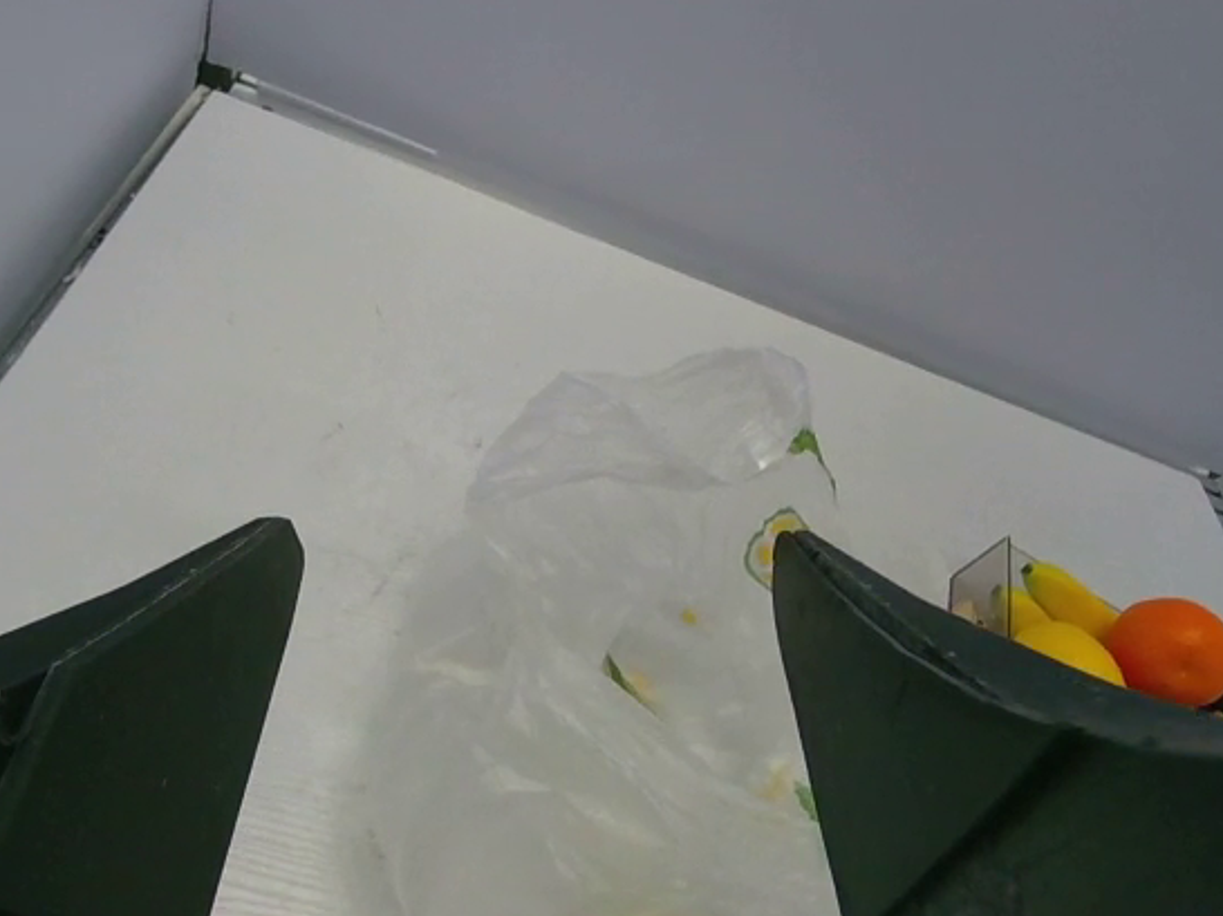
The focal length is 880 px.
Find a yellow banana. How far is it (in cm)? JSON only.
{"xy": [1067, 601], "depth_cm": 64.9}
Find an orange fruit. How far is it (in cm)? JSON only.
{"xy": [1172, 646], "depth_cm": 59.2}
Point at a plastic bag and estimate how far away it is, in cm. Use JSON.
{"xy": [594, 793], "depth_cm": 38.4}
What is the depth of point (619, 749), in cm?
39.5
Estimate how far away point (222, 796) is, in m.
0.120
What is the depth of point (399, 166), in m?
0.778
